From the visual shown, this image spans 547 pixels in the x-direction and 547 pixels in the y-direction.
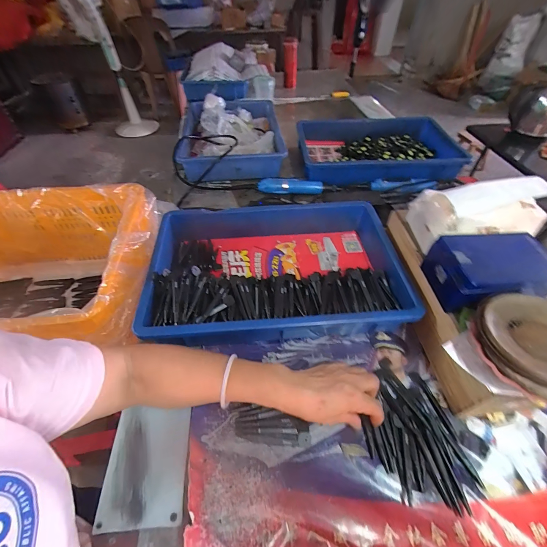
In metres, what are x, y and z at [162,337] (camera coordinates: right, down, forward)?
(-0.157, 0.092, 0.403)

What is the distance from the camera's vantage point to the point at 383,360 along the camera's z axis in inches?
17.79

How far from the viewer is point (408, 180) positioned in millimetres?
702

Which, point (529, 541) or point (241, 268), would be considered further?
point (241, 268)

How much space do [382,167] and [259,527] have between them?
2.506ft

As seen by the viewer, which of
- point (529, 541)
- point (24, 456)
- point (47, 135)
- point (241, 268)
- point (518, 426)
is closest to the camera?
point (24, 456)

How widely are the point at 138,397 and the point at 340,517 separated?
27.2 cm

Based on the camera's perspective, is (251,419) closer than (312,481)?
No

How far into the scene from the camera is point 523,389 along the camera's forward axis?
0.967 feet

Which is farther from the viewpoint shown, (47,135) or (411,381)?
(47,135)

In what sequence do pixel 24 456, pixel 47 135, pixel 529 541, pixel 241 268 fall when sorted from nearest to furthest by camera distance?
pixel 24 456 < pixel 529 541 < pixel 241 268 < pixel 47 135

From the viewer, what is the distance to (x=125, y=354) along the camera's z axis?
33.4cm

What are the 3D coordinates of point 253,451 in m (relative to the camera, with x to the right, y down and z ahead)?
(-0.026, 0.230, 0.365)

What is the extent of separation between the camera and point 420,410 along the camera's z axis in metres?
0.39

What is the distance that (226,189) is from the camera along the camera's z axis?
0.75 meters

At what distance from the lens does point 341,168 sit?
2.342 ft

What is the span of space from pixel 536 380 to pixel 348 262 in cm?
34.7

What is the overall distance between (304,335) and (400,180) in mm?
498

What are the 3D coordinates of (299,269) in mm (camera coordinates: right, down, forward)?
(52, -8, 572)

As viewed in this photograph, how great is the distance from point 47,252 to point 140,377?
0.56 m

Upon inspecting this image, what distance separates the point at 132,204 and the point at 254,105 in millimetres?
640

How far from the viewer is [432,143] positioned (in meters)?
0.87

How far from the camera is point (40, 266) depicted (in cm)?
71.6
